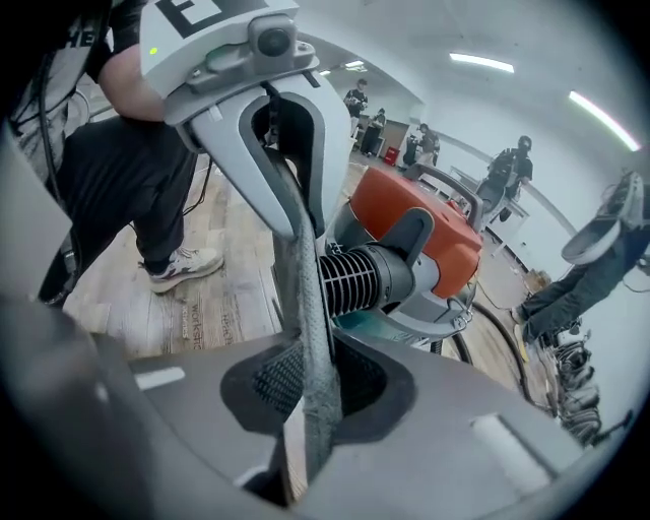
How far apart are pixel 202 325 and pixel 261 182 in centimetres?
48.6

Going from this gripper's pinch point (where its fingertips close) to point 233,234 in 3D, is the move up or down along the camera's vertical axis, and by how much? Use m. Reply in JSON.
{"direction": "up", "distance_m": 0.148}

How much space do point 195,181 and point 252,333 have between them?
1159 millimetres

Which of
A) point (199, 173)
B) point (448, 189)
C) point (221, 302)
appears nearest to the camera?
point (221, 302)

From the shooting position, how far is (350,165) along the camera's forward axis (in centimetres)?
225.2

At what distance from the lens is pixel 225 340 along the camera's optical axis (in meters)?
0.350

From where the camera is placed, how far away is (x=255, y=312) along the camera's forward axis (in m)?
0.431

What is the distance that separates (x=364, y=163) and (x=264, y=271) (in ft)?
10.294

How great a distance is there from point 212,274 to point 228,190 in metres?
0.672

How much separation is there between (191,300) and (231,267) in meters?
0.176

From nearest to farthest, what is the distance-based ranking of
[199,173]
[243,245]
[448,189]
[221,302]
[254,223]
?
[221,302] → [243,245] → [254,223] → [199,173] → [448,189]

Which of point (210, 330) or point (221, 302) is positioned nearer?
point (210, 330)

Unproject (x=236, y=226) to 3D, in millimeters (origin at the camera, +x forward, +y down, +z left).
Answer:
(653, -133, 414)

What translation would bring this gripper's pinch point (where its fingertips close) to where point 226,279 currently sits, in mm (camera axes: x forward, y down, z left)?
(366, 31, 329)

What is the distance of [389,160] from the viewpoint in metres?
4.029

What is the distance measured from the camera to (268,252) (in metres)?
0.601

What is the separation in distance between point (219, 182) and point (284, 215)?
3.982 feet

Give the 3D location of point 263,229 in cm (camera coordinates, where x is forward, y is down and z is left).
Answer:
(69.2, -12.5, 29.0)

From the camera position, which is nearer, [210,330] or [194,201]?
[210,330]

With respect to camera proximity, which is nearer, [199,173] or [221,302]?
[221,302]

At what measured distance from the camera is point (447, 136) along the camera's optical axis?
2751 millimetres

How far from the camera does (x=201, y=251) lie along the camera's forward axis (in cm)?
44.1

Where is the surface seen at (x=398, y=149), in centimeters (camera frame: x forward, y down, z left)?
(385.9, -321.3, -223.9)

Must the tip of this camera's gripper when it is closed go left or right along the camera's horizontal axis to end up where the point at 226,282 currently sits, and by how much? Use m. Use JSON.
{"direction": "left", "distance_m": 0.325}

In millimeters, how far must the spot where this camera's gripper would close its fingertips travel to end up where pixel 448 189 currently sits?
4741

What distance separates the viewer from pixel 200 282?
1.423 feet

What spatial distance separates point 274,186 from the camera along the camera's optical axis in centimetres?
8.2
